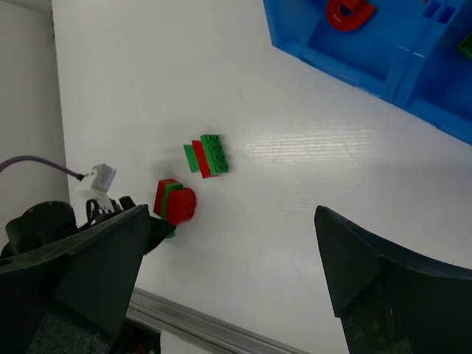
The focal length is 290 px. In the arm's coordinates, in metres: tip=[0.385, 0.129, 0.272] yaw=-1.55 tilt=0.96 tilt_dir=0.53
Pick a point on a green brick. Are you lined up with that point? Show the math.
Green brick: pixel (210, 141)
Spot straight below the gripper: (354, 178)
Gap right in the picture ≈ -0.207 m
Gap up in the picture ≈ 0.047 m
Picture right, in the arm's axes = (cos(yaw), sin(yaw)) = (cos(-1.55), sin(-1.55)) = (0.021, -1.000)
Picture up, in the arm's axes = (-sin(yaw), cos(yaw)) = (1.000, 0.021)
Move = gap right × picture right + gap up × picture up = -0.207 × (0.021, -1.000) + 0.047 × (1.000, 0.021) = (0.043, 0.208) m
Goal = tip + move = (0.385, 0.129) + (0.043, 0.208) = (0.428, 0.337) m
Length of the move = √(0.043² + 0.208²) = 0.212 m
Lined up (within 0.02 m)? 0.212 ≥ 0.02, so no
